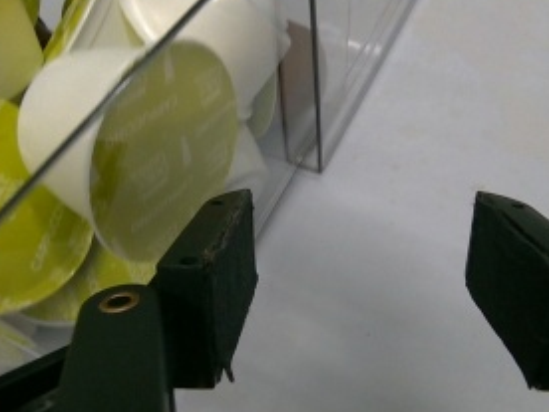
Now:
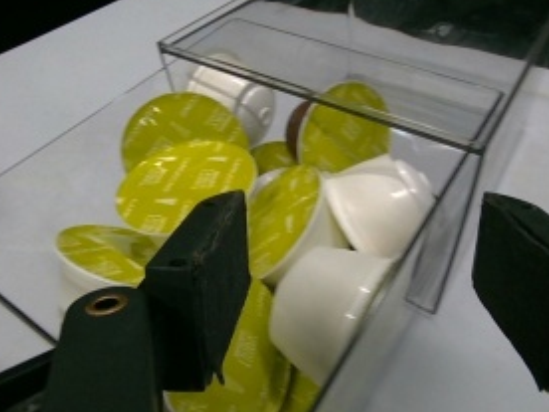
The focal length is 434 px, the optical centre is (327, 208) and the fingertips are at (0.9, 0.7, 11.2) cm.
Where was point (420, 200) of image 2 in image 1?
[259, 6]
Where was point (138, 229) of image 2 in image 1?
out of view
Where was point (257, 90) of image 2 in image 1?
out of view
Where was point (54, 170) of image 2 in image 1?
out of view
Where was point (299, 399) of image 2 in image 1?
[111, 265]
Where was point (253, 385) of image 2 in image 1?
[16, 242]
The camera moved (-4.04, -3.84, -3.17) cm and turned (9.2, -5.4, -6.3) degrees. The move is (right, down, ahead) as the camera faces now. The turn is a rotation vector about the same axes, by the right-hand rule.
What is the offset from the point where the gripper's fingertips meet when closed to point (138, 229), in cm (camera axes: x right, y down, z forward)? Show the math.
Same point in image 1: out of view, so can't triangulate
Depth ≈ 14.8 cm
Right of the camera = (x − centre x) × depth / focal length = (138 − 327) × 14.8 / 434 = -6.4 cm
Down from the camera = (y − centre y) × depth / focal length = (229 − 208) × 14.8 / 434 = 0.7 cm
From the fingertips = (right, down, depth) − fingertips = (-6.4, 0.7, 14.8) − (0.9, 0.7, 11.2) = (-7.3, 0.0, 3.6) cm
Would the fingertips close on that exact spot? no
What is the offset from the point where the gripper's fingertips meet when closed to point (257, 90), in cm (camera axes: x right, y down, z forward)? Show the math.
Same point in image 1: out of view, so can't triangulate
Depth ≈ 21.3 cm
Right of the camera = (x − centre x) × depth / focal length = (257 − 327) × 21.3 / 434 = -3.4 cm
Down from the camera = (y − centre y) × depth / focal length = (90 − 208) × 21.3 / 434 = -5.8 cm
From the fingertips = (right, down, depth) − fingertips = (-3.4, -5.8, 21.3) − (0.9, 0.7, 11.2) = (-4.3, -6.5, 10.1) cm
Would the fingertips close on that exact spot? no
